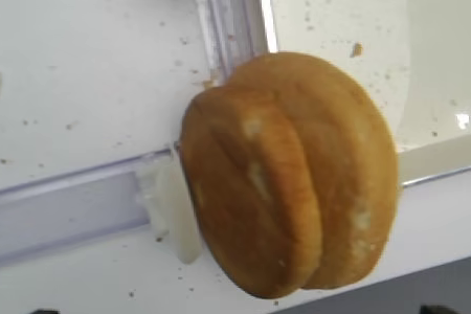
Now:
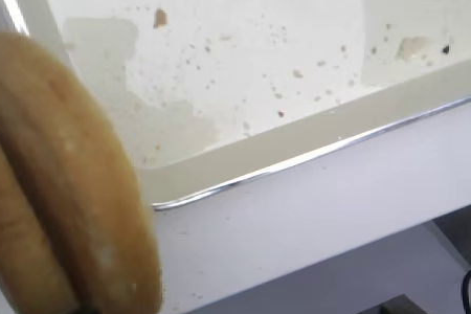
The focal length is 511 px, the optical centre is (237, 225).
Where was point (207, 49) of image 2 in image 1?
[387, 77]
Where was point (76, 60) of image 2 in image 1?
hidden
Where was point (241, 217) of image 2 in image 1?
hidden
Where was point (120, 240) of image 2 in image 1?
[380, 210]
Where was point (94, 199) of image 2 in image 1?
[372, 176]
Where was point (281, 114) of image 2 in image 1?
[434, 134]
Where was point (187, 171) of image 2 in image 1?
hidden
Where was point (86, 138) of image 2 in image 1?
[373, 132]
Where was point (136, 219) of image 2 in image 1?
[393, 195]
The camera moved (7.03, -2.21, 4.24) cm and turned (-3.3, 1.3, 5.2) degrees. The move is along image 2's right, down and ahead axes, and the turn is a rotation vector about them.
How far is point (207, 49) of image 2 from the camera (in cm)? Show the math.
In image 1: (387, 77)
Lens distortion: small
Without the rotation = (387, 77) rotated by (3.3, -1.3, -5.2) degrees = (362, 33)
Parallax in x = 362 - 207 = 155 px
Pixels from centre = 362 - 237 = 125 px
Depth = (focal length * move right - pixels from centre * move ahead) / parallax = (511 * 7.03 - 125 * 4.24) / 155 = (3592.33 - 530) / 155 = 3062.33 / 155 = 19.8 cm
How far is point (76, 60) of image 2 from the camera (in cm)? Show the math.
In image 1: hidden, so can't triangulate
Estimated depth: about 19.1 cm
